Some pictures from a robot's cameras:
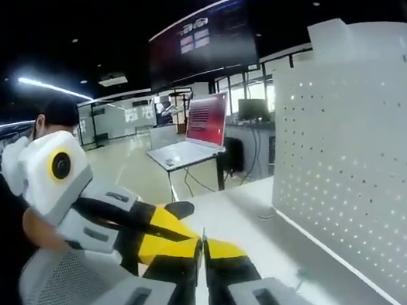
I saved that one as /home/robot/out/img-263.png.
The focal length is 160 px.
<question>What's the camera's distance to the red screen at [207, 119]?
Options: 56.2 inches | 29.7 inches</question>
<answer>29.7 inches</answer>
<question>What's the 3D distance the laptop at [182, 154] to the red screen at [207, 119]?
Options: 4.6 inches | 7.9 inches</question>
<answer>7.9 inches</answer>
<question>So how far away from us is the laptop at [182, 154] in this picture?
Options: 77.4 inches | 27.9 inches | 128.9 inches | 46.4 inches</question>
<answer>27.9 inches</answer>
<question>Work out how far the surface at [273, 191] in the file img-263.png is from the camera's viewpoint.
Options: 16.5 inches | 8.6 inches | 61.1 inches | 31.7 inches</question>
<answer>16.5 inches</answer>
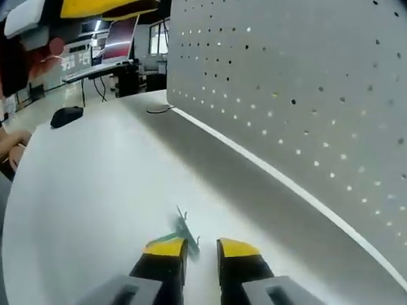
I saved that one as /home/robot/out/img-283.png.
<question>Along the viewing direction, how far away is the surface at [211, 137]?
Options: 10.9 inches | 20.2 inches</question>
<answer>10.9 inches</answer>
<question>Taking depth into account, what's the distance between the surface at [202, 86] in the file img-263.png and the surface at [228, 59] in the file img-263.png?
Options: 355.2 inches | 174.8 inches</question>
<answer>174.8 inches</answer>
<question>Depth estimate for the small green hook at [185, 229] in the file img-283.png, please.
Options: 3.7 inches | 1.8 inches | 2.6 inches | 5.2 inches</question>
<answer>5.2 inches</answer>
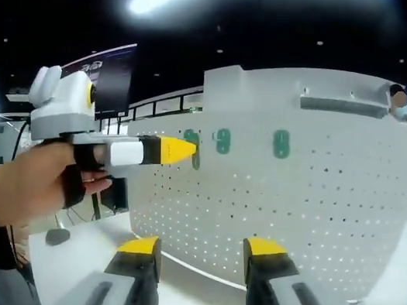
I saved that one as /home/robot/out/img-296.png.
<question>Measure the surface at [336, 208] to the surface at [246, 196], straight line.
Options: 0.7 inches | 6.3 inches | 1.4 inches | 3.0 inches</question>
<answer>6.3 inches</answer>
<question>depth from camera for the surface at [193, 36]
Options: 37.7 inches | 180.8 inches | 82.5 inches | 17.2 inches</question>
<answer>82.5 inches</answer>
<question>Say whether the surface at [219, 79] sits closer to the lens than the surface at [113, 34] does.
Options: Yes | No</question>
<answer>No</answer>
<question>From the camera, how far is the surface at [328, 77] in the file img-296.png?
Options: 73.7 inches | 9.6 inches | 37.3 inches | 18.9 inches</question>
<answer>73.7 inches</answer>
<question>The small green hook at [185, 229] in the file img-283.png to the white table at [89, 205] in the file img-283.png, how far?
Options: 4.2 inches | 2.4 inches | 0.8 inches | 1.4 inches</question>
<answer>4.2 inches</answer>
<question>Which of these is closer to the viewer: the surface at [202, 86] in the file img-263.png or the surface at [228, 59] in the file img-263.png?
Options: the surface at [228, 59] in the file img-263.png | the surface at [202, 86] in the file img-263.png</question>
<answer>the surface at [228, 59] in the file img-263.png</answer>
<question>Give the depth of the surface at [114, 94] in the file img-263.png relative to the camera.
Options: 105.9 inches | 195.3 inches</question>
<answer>195.3 inches</answer>
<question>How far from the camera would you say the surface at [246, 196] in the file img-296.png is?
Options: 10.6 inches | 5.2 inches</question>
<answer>10.6 inches</answer>
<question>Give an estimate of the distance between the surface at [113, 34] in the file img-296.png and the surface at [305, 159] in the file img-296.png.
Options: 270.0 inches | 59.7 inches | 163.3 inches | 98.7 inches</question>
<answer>98.7 inches</answer>
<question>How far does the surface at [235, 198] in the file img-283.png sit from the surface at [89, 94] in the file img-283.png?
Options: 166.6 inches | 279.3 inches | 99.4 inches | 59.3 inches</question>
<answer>166.6 inches</answer>
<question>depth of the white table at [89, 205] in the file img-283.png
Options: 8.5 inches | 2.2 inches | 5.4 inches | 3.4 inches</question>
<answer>5.4 inches</answer>
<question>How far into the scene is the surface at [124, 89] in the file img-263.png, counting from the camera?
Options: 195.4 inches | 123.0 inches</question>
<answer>195.4 inches</answer>
